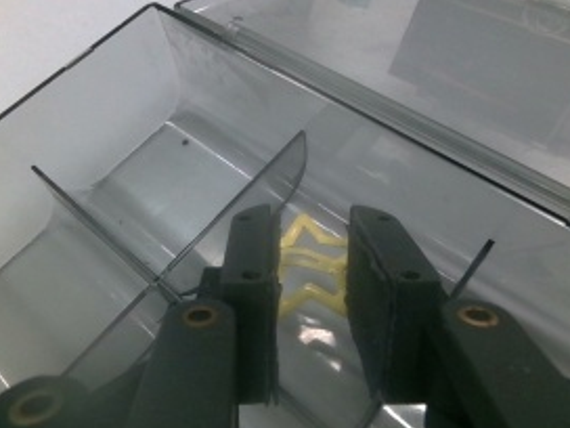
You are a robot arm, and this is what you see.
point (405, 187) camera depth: 126 millimeters.
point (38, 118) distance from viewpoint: 129 millimeters.
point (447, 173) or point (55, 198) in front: Point (447, 173).
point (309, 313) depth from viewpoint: 119 millimeters.
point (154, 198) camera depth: 155 millimeters.
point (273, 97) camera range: 137 millimeters.
